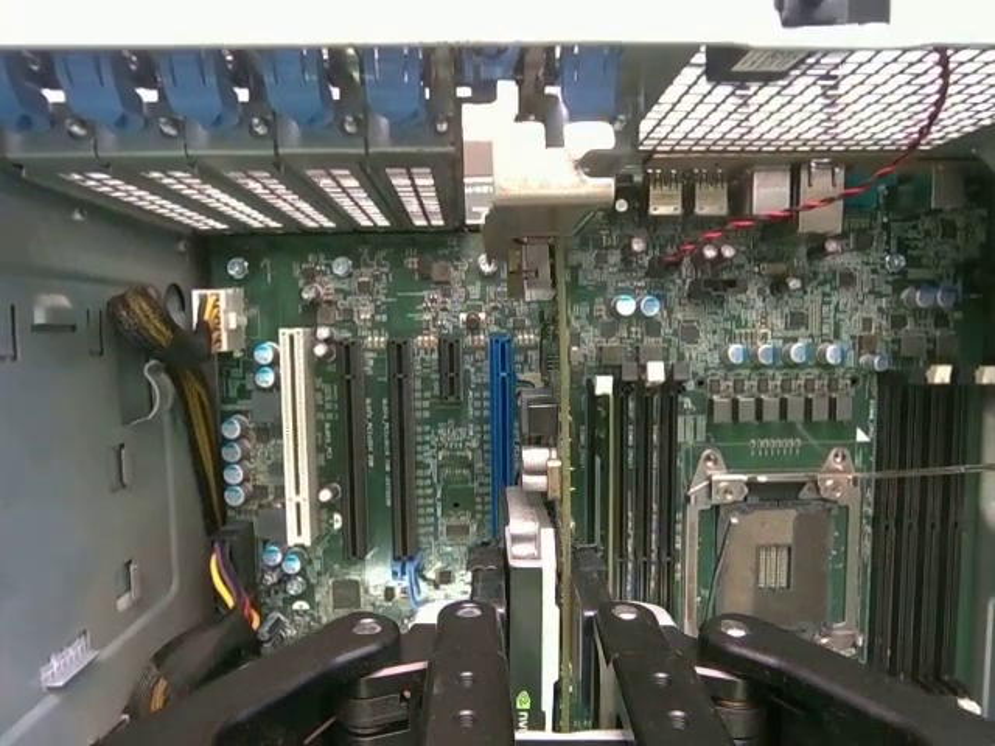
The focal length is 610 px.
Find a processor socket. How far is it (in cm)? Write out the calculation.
Position in the image: (779, 546)
Edge pixels: (687, 548), (861, 550)
Apparent size = sqrt((861 - 687)^2 + (550 - 548)^2) = 174 px
Real size: about 7.7 cm
Distance from the camera = focal length * real size / apparent size = 610 * 7.7 / 174 = 27.0 cm
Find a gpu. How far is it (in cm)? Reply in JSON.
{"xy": [529, 622], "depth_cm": 13.2}
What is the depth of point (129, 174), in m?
0.151
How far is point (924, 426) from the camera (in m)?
0.257
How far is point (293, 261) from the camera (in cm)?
24.4
